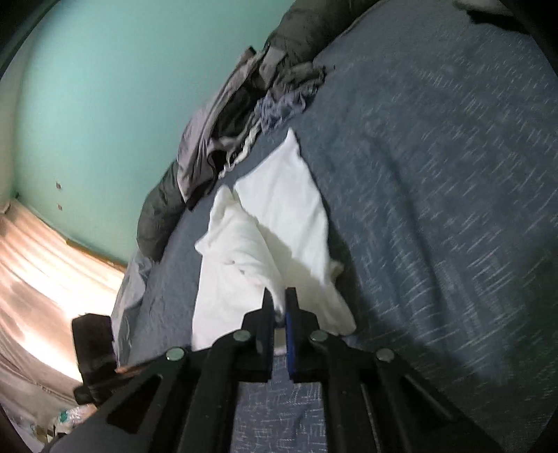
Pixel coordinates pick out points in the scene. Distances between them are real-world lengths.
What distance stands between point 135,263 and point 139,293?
264mm

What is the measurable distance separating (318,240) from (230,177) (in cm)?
48.1

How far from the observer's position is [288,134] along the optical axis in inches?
13.51

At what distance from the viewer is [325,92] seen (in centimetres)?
32.4

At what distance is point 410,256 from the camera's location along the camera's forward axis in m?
0.106

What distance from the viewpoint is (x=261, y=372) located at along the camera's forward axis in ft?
0.216

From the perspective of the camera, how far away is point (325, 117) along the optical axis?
0.905ft

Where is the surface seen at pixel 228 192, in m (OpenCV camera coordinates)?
(-0.095, -0.087, 0.394)

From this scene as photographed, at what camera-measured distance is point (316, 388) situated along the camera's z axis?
11.8 cm

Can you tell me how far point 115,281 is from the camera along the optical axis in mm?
1639

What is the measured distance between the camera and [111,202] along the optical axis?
1308 millimetres

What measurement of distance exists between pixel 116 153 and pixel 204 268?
1.344 m

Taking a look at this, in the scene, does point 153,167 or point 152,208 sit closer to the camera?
point 152,208

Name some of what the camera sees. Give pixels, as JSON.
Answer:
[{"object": "wall", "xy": [104, 87]}]

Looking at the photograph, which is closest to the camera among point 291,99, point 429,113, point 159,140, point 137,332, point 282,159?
point 429,113

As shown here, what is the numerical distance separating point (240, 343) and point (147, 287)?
1.357m

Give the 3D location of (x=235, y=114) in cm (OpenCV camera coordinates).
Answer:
(-13.0, -38.1, 56.9)

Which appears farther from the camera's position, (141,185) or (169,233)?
(141,185)
